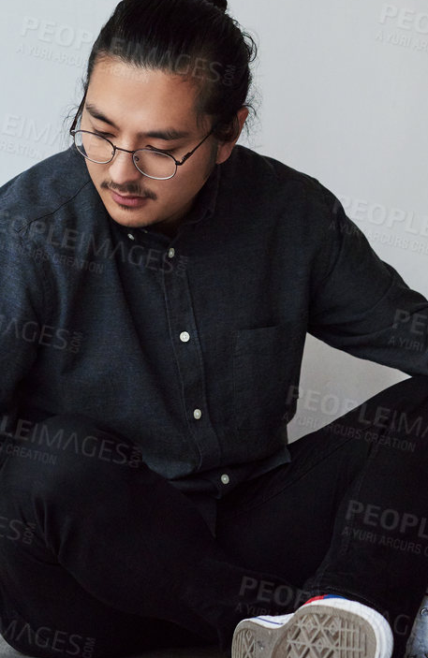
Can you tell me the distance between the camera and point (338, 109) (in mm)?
2293

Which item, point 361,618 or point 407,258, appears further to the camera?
point 407,258

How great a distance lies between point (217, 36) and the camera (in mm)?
1509

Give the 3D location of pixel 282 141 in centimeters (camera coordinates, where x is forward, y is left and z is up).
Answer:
(225, -11, 31)

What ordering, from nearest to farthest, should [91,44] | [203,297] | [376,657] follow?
1. [376,657]
2. [203,297]
3. [91,44]

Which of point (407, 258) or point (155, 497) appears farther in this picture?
point (407, 258)

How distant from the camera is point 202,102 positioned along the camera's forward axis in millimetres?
1478

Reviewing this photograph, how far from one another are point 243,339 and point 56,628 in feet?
1.40

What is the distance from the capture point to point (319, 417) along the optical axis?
228 cm

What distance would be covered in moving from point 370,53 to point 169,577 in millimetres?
1139

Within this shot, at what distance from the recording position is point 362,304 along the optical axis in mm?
1700

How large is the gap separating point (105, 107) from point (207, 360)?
0.35 meters

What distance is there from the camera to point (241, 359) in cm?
164

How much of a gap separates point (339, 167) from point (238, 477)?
0.81m

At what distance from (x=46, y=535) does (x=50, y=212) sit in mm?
371

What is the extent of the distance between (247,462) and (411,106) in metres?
0.93

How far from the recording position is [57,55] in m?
2.12

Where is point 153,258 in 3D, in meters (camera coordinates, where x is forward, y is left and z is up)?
(1.62, 0.07, 0.08)

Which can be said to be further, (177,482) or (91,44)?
(91,44)

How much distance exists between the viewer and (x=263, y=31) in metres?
2.24

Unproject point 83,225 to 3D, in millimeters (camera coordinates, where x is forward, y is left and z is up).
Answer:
(1570, 152, 121)

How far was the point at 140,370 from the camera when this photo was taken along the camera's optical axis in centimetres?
159

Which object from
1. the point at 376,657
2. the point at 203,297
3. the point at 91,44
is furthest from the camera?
the point at 91,44
